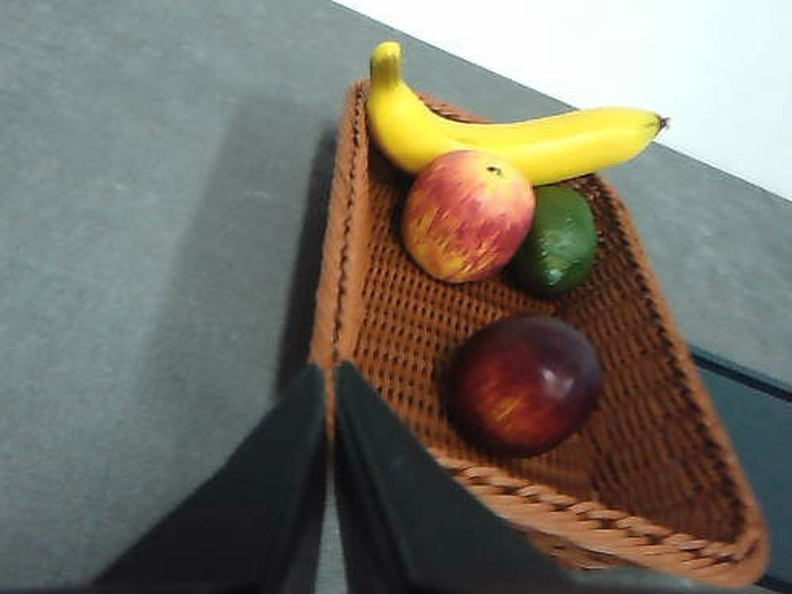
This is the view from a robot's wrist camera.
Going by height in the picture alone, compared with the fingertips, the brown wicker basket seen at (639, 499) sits lower.
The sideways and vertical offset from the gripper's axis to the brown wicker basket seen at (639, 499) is 13.8 cm right and 16.8 cm down.
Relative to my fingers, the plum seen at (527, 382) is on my right.
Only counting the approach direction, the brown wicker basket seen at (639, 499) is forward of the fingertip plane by 15.9 cm.
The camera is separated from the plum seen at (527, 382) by 31.0 cm.
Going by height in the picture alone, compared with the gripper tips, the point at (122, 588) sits lower.
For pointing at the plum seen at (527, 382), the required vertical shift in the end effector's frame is down.
